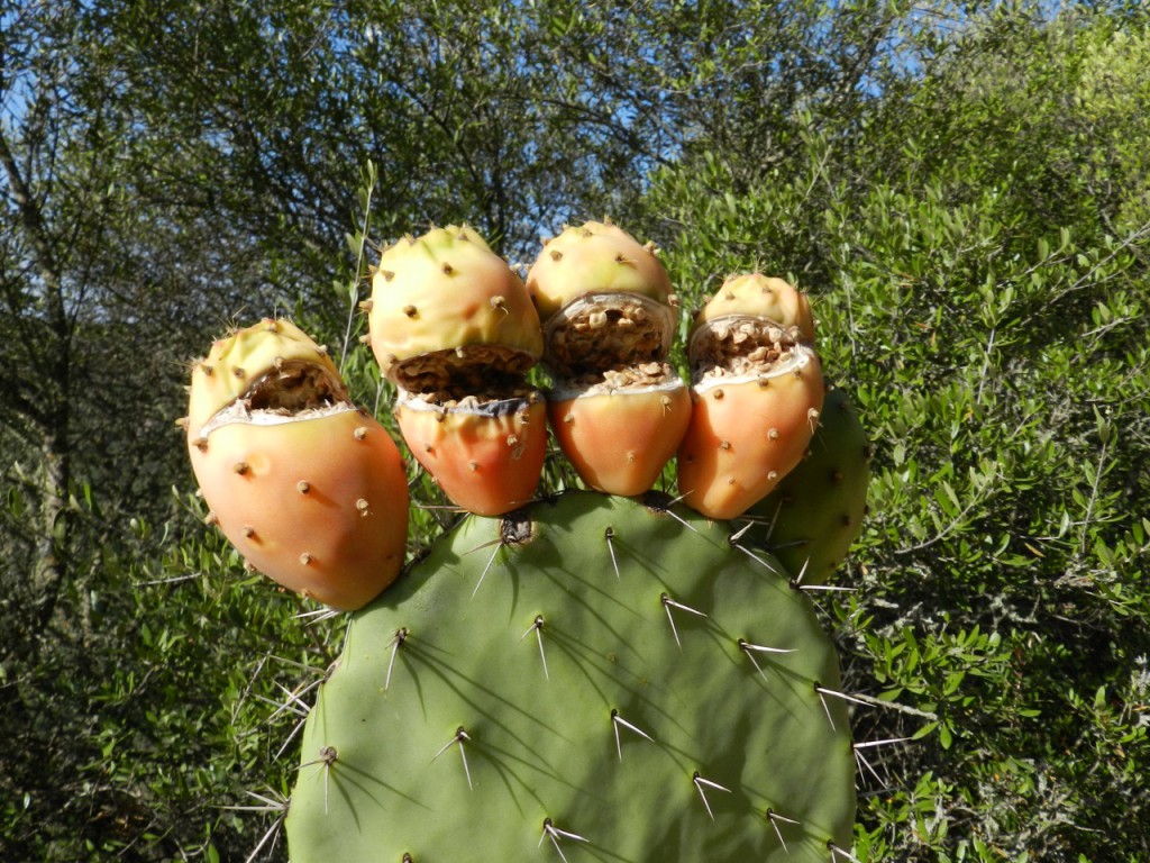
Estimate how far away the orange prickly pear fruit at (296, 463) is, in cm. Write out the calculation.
Opposite edges: (211, 347), (389, 584)
Real span ≈ 8.2 cm
Span in pixels = √((389 − 211)² + (584 − 347)²) = 296 px
Focal length ≈ 930 px
Depth = focal length × real span ÷ span in pixels = 930 × 8.2 ÷ 296 = 25.8 cm
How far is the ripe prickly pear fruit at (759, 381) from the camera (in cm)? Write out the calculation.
Opposite edges: (758, 273), (735, 518)
Real span ≈ 8.0 cm
Span in pixels = √((758 − 735)² + (518 − 273)²) = 246 px
Depth = focal length × real span ÷ span in pixels = 930 × 8.0 ÷ 246 = 30.2 cm
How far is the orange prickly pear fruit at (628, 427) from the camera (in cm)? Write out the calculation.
Opposite edges: (548, 415), (691, 415)
Real span ≈ 4.5 cm
Span in pixels = 691 − 548 = 143 px
Depth = focal length × real span ÷ span in pixels = 930 × 4.5 ÷ 143 = 29.3 cm
